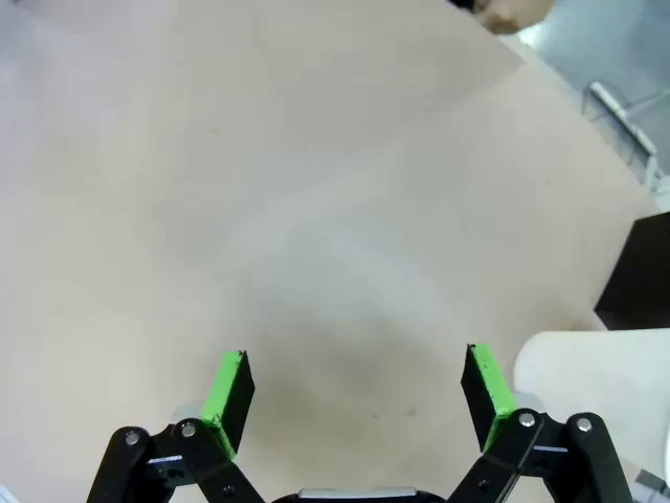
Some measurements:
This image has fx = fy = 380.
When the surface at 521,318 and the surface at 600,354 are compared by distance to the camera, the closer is the surface at 600,354.
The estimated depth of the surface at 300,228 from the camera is 250mm.
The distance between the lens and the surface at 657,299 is 208mm.
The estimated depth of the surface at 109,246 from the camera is 233mm.
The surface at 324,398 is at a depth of 242mm.
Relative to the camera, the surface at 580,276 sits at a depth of 275mm.
